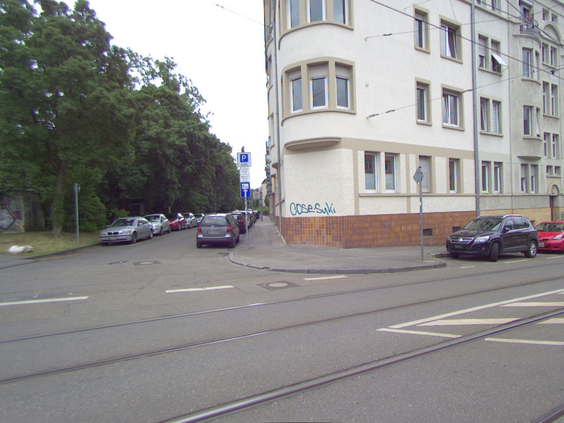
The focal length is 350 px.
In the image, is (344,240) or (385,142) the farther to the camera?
(385,142)

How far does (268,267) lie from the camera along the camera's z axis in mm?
10213

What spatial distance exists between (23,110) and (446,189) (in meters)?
20.6

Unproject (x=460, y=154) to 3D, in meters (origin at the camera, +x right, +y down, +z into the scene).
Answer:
(9.27, -2.82, 17.51)

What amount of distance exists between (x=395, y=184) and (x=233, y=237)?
8314 millimetres

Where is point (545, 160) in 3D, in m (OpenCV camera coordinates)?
(17.18, -3.22, 21.68)

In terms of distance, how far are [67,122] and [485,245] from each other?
1967 cm

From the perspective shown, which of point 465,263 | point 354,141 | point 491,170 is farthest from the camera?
point 491,170

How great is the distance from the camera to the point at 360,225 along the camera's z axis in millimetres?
14248

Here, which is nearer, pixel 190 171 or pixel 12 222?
pixel 12 222

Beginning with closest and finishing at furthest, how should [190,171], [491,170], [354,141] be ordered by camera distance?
[354,141] → [491,170] → [190,171]

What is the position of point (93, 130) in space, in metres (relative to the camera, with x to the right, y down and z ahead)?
(-11.48, -4.73, 21.89)

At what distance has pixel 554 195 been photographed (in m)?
22.3

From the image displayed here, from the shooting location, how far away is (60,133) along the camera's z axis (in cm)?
1770

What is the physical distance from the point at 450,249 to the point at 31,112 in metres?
21.7

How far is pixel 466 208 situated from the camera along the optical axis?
17.7m

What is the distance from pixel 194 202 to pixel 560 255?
50608 millimetres

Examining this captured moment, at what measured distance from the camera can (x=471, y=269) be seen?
9599 millimetres

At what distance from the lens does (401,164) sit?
1542cm

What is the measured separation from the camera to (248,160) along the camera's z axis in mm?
15188

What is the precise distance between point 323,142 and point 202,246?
23.6ft

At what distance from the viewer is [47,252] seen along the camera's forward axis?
15058 millimetres

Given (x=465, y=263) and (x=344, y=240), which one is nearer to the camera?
(x=465, y=263)
